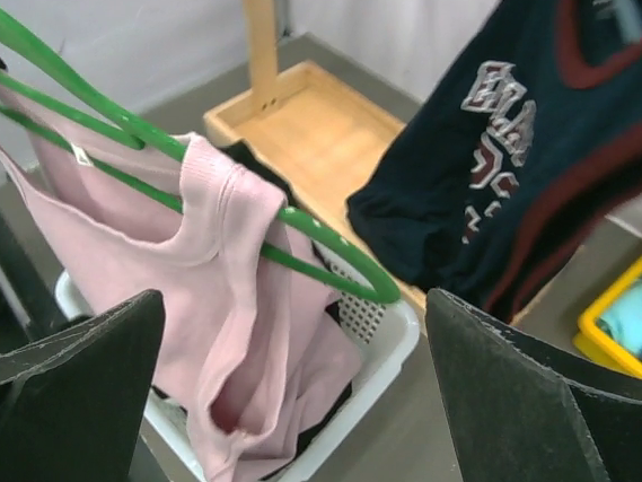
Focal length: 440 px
Depth estimate for the spot at pixel x=526, y=464, please.
Answer:
8.5 centimetres
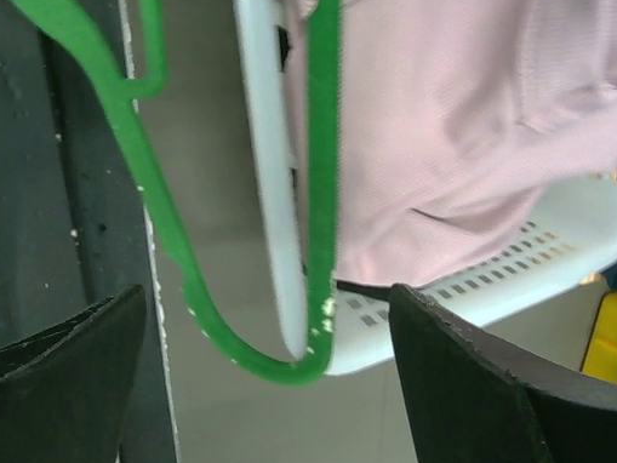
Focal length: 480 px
Depth estimate for the spot at pixel x=475, y=98, please.
Answer:
17.6 centimetres
